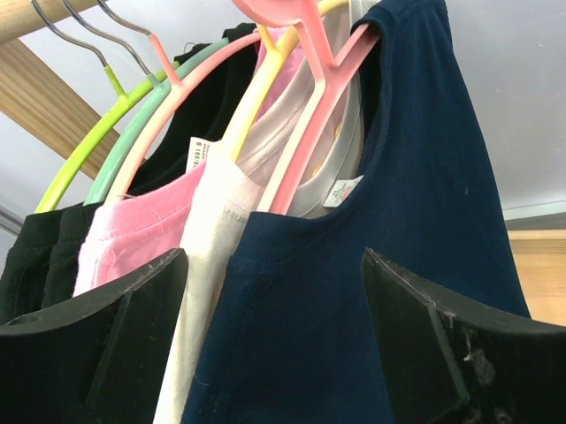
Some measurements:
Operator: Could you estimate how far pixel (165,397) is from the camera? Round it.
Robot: approximately 15 centimeters
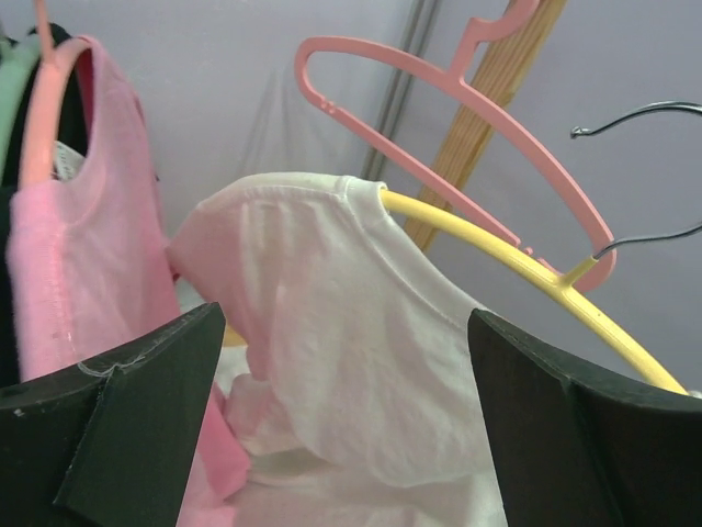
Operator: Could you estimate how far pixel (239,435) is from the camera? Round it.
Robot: approximately 47 centimeters
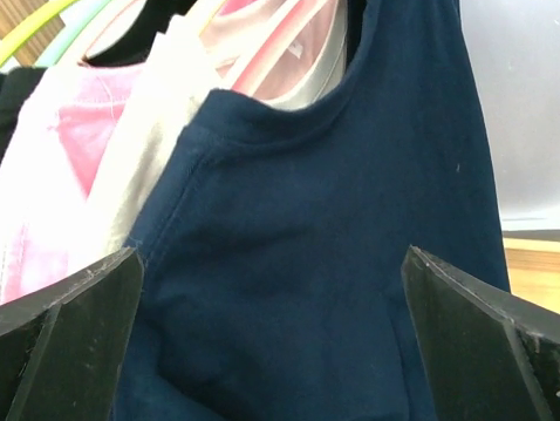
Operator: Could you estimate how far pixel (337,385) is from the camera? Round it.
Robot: approximately 31 centimeters
